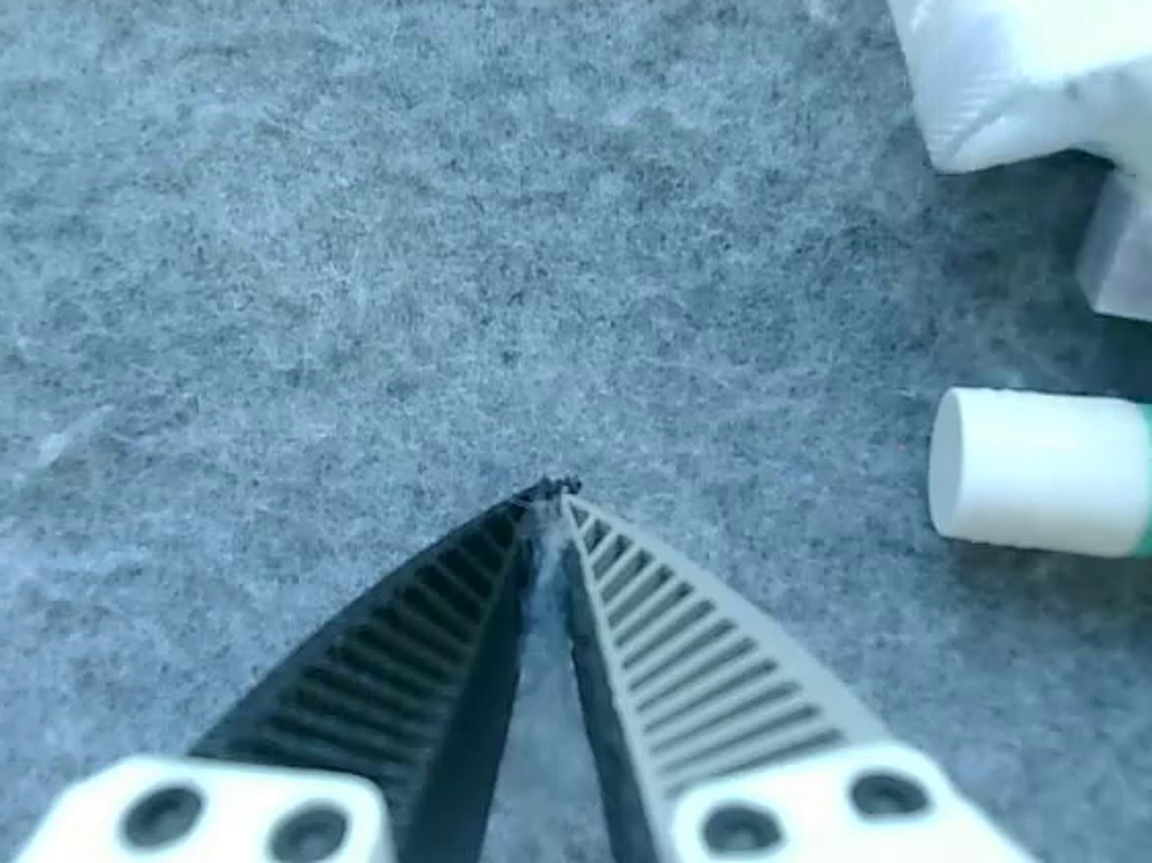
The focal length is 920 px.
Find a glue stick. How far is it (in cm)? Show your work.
Location: (1081, 474)
Edges: (1077, 553), (1090, 397)
Apparent size = sqrt((1090 - 1077)^2 + (553 - 397)^2) = 157 px
Physical size ≈ 1.9 cm
Depth = focal length * physical size / apparent size = 920 * 1.9 / 157 = 11.1 cm
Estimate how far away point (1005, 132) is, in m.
0.107
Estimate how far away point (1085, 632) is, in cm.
12.3
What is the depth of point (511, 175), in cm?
14.3
